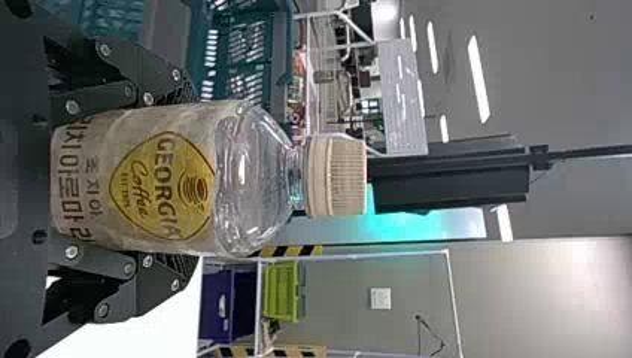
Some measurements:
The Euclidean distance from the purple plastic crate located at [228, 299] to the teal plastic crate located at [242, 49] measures 56.4 inches.
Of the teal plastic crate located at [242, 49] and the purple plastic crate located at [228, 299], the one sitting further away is the purple plastic crate.
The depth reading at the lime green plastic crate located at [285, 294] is 73.5 inches.
